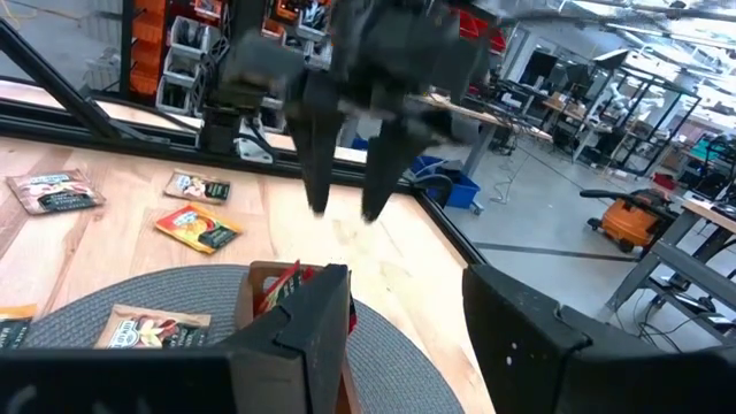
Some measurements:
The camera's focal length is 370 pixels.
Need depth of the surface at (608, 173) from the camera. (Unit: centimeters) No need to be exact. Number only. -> 457
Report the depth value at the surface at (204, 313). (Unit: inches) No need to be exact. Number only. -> 13
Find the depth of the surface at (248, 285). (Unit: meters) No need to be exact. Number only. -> 0.32
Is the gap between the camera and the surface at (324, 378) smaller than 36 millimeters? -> no
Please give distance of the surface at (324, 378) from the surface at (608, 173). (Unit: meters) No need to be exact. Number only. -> 5.41
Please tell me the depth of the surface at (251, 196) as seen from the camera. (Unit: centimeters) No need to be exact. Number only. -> 52
